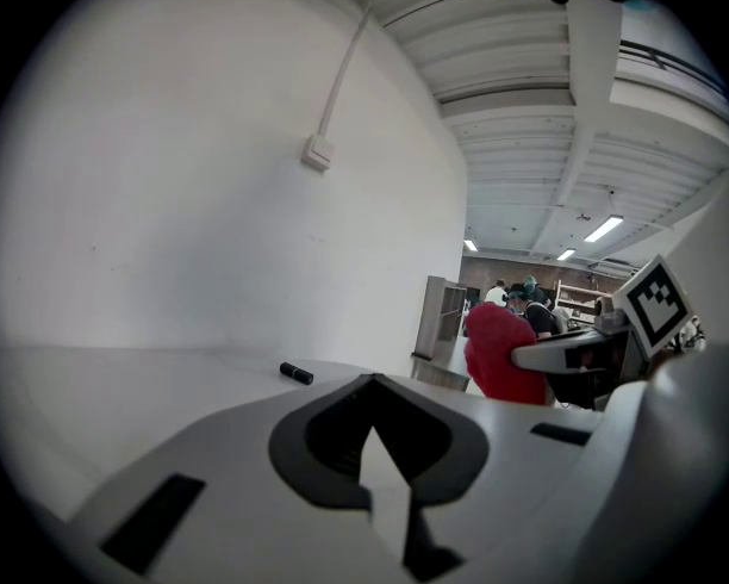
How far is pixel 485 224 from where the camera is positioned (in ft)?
11.067

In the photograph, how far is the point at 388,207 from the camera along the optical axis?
2.517 feet

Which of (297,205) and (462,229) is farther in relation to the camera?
(462,229)

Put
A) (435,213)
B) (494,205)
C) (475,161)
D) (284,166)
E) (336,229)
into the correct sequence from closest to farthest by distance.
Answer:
(284,166)
(336,229)
(435,213)
(475,161)
(494,205)

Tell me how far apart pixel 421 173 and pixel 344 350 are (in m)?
1.063

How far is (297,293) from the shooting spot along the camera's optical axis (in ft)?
1.717

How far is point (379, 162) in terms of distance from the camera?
0.669 metres

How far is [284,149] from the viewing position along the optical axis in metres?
0.394

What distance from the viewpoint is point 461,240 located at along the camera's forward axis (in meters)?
1.763

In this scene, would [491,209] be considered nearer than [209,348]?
No

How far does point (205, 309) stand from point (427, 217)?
3.864 ft

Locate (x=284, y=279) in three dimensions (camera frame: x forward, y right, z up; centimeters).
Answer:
(48.5, -22.8, 3.5)

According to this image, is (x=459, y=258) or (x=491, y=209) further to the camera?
(x=491, y=209)

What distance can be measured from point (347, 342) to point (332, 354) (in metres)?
0.079

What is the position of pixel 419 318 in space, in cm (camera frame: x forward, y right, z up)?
(122.4, 38.9, -19.0)

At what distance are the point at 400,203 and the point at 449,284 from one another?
74.5 cm

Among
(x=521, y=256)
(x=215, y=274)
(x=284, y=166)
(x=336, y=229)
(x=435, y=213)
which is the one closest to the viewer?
(x=215, y=274)

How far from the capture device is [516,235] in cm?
336.9

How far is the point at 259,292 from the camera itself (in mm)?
439

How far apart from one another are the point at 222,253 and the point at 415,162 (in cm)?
103.4

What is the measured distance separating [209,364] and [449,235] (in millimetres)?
1689

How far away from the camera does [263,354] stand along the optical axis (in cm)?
46.9

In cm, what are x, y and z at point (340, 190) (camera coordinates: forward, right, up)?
(56.2, -8.4, 34.8)
